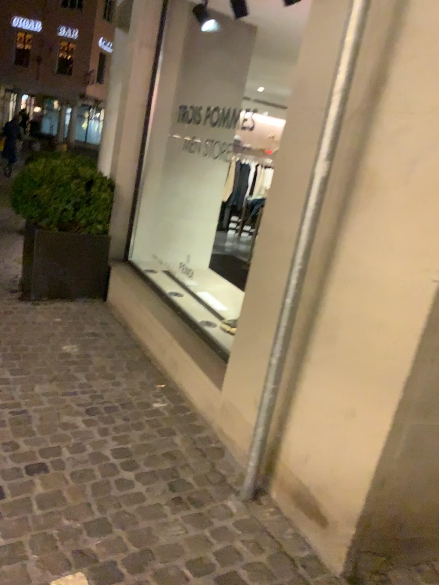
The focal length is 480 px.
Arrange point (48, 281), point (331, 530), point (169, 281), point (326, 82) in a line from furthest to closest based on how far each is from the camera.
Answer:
point (169, 281) → point (48, 281) → point (326, 82) → point (331, 530)

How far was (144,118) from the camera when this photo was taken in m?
4.21

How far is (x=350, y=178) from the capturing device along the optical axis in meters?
1.74

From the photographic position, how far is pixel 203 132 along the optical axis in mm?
4488

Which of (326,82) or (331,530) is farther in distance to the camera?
(326,82)

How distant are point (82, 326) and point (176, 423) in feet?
4.53

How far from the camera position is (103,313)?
3.94 meters

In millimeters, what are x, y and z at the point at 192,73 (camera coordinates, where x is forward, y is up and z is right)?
(4258, 1884, -236)

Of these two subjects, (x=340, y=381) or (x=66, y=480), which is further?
(x=66, y=480)

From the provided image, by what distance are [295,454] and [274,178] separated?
3.81ft

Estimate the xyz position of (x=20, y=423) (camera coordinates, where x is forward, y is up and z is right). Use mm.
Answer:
(2264, -643, -932)

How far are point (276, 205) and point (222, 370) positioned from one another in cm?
96

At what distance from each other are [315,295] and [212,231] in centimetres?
294

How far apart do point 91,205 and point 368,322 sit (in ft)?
9.67

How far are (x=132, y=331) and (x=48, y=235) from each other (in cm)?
109

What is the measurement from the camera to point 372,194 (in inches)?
64.0

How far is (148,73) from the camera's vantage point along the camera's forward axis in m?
4.08

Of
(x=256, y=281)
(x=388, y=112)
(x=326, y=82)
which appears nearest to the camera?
(x=388, y=112)

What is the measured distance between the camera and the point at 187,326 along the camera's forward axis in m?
3.15

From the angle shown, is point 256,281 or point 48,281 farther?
point 48,281

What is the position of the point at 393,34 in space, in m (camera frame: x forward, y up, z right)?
(1.58, 0.83, 0.57)

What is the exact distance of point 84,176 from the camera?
3.98 meters

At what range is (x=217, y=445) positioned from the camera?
233 centimetres
